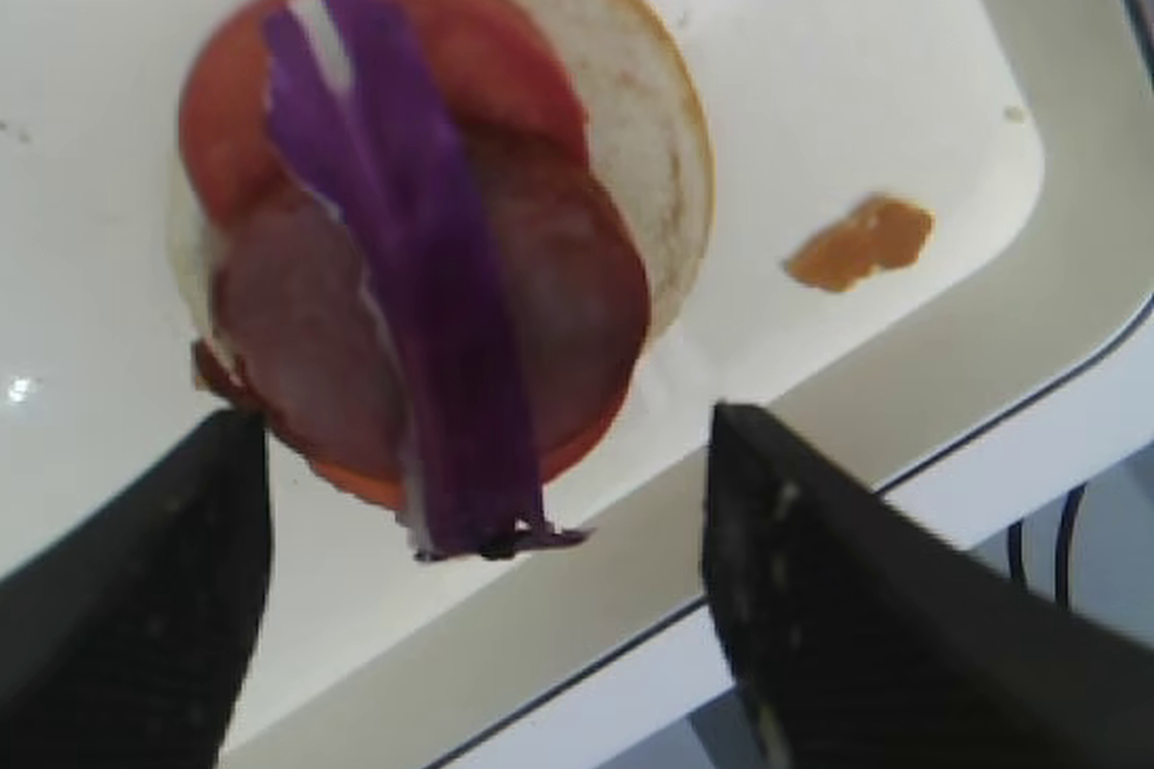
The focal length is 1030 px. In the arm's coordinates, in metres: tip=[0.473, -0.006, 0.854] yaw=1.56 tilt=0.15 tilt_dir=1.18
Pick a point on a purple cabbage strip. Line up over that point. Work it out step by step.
Purple cabbage strip: at (366, 139)
Spot straight below the gripper: (465, 380)
Gap right in the image ≈ -0.011 m
Gap up in the image ≈ 0.035 m
Image right, in the arm's axes = (cos(yaw), sin(yaw)) = (cos(1.56), sin(1.56)) = (0.011, 1.000)
Image up, in the arm's axes = (-sin(yaw), cos(yaw)) = (-1.000, 0.011)
Move = gap right * image right + gap up * image up = -0.011 * (0.011, 1.000) + 0.035 * (-1.000, 0.011) = (-0.035, -0.011) m
New position = tip + move = (0.473, -0.006) + (-0.035, -0.011) = (0.438, -0.017) m
Distance to move = sqrt((-0.035)^2 + (-0.011)^2) = 0.037 m
Lined up before the move (within 0.02 m)? 0.037 >= 0.02, so no
